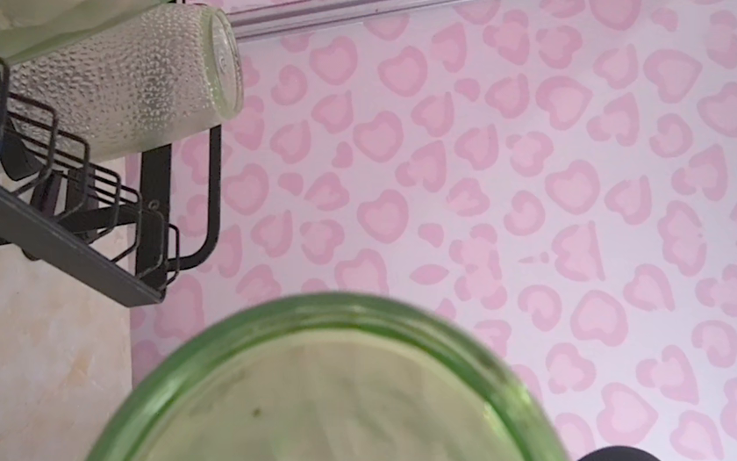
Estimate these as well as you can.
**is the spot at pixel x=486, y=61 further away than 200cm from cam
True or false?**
false

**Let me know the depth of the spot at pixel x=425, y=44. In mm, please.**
860

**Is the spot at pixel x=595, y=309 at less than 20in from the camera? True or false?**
false

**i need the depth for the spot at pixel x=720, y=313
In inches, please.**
31.3

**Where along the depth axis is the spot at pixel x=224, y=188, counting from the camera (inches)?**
33.7

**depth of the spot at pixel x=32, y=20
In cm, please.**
21.3

